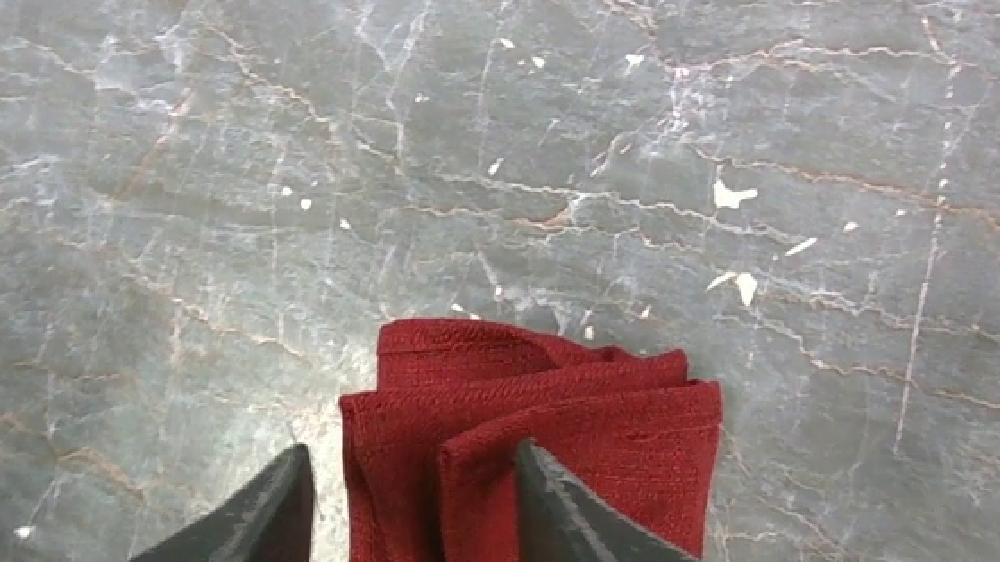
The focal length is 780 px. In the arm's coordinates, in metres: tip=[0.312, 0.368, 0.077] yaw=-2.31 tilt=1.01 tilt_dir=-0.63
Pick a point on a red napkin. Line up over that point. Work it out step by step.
Red napkin: at (485, 383)
Spot straight below the gripper: (442, 464)
Offset right in the image ≈ 0.010 m
Offset up in the image ≈ 0.020 m
Image right, in the arm's axes = (cos(yaw), sin(yaw)) = (cos(-2.31), sin(-2.31)) = (-0.674, -0.739)
Image up, in the arm's axes = (-sin(yaw), cos(yaw)) = (0.739, -0.674)
Move = offset right × image right + offset up × image up = 0.010 × (-0.674, -0.739) + 0.020 × (0.739, -0.674) = (0.008, -0.021) m
Target = tip + move = (0.312, 0.368) + (0.008, -0.021) = (0.320, 0.347) m
Length of the move = √(0.008² + (-0.021)²) = 0.022 m
Lined up before moving (within 0.02 m)? 0.022 ≥ 0.02, so no
